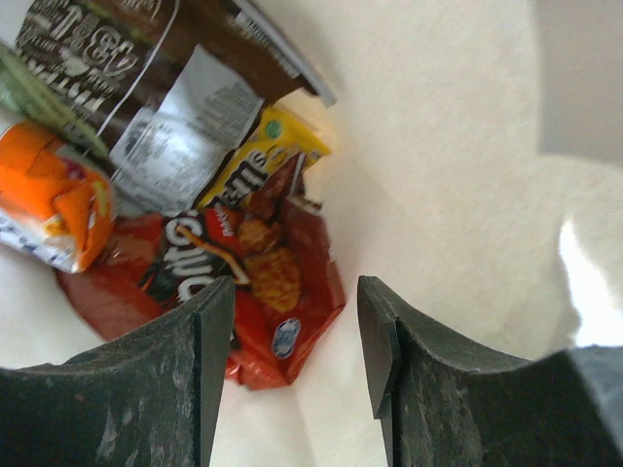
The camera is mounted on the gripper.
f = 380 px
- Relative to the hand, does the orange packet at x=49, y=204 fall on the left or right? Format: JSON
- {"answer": "left"}
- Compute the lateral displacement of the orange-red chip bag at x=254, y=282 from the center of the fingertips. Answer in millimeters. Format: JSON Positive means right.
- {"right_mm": -38}
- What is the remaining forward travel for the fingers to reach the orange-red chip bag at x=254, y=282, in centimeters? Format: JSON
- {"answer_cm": 8.2}
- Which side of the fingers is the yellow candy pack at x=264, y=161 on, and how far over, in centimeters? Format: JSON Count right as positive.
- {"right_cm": -3.2}
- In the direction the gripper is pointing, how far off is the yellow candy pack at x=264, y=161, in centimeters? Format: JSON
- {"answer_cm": 17.5}
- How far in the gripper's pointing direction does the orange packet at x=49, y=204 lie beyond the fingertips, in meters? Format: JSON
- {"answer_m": 0.065}
